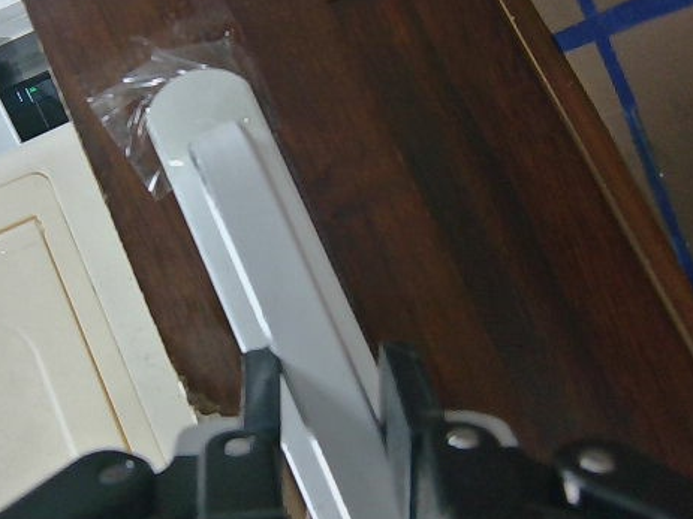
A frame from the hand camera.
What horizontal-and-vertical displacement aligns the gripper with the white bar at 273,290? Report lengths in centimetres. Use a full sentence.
Aiming the tool tip at the white bar at 273,290 without moving forward requires 1.3 centimeters to the left and 2.0 centimeters up.
